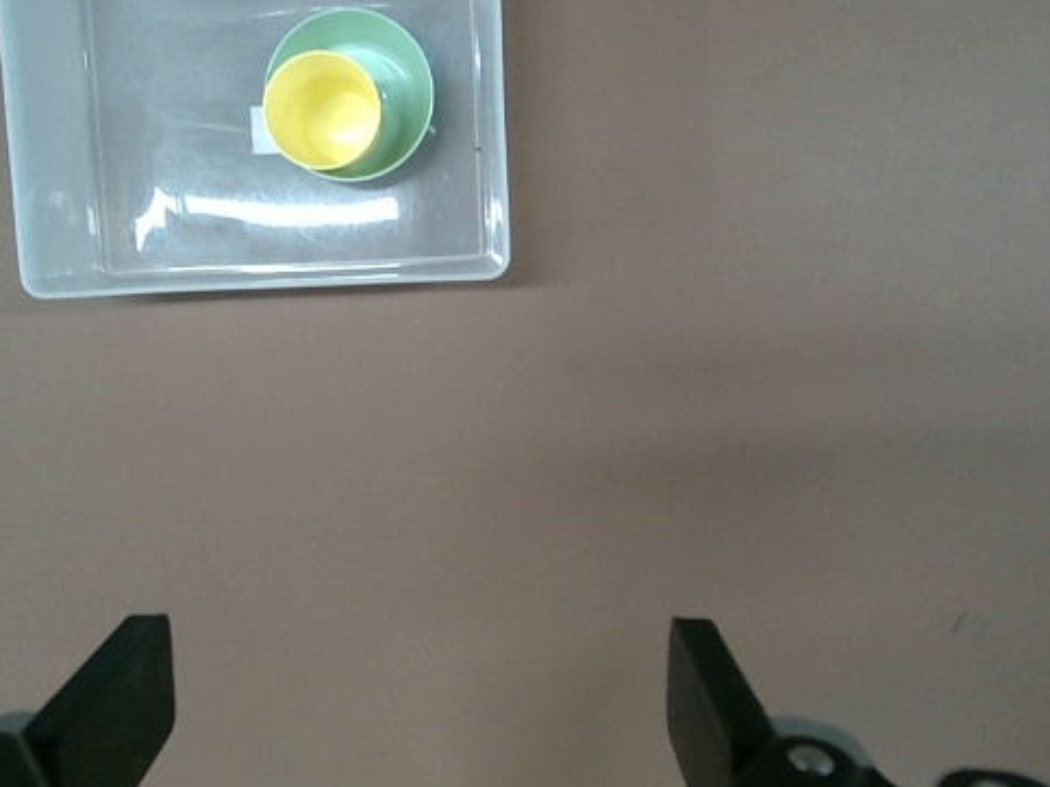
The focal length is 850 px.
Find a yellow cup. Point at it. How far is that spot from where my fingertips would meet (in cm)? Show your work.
Where the fingertips would meet: pixel (421, 669), depth ≈ 16.4 cm
Yellow cup: pixel (320, 96), depth ≈ 56.3 cm
Forward = object depth − fingertip depth = 56.3 − 16.4 = 39.9 cm
Right of the fingertips ≈ -9.2 cm
Down from the fingertips ≈ -23.2 cm
Distance = √(forward² + right² + down²) = √(39.9² + (-9.2)² + (-23.2)²) = 47.1 cm
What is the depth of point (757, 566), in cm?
67.2
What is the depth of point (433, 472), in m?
0.664
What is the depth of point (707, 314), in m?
0.651
